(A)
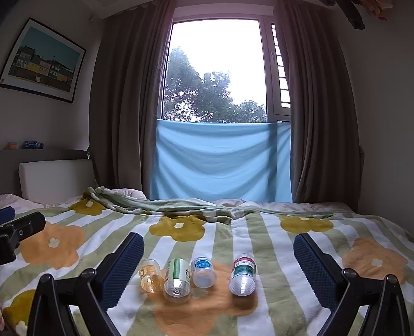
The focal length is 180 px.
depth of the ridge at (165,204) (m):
0.91
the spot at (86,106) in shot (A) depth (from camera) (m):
1.22
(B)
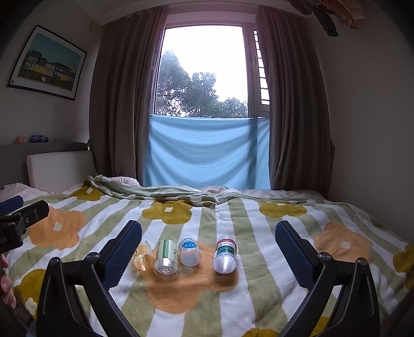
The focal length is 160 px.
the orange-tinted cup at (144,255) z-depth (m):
0.39
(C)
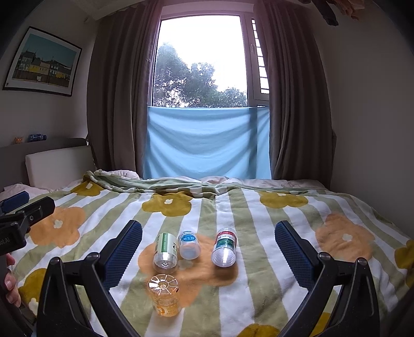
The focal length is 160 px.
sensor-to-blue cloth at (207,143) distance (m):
1.26
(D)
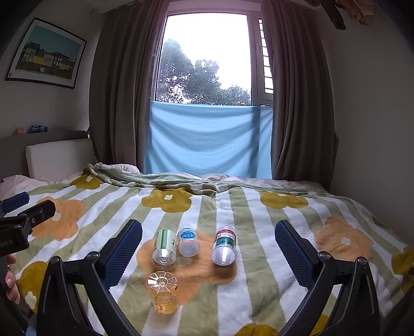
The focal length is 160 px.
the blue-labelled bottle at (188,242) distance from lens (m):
0.39
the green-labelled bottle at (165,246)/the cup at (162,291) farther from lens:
green-labelled bottle
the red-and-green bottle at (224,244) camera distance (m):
0.35
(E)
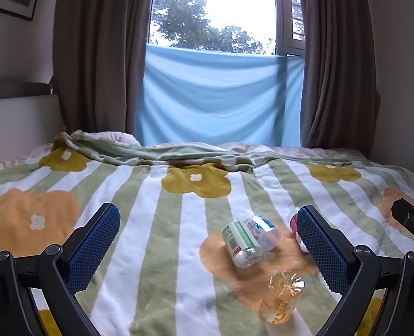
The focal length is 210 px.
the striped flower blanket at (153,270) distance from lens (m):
0.36
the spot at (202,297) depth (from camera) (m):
0.31
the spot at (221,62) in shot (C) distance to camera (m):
1.15
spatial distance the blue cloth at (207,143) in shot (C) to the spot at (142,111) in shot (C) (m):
0.58
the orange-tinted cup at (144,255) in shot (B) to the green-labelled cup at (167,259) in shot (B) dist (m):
0.10
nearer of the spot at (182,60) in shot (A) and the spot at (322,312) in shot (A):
spot at (322,312) in shot (A)
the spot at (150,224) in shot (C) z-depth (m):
0.56
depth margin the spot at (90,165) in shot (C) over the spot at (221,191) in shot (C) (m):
0.22
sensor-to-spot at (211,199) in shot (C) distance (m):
0.75
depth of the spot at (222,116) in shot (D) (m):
1.22
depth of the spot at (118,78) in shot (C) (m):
0.96
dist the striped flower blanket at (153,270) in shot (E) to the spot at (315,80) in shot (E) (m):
1.26
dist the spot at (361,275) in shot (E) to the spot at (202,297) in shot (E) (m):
0.32
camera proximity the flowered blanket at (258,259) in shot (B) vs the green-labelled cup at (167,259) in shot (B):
green-labelled cup
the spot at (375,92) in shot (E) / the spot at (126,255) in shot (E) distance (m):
1.56
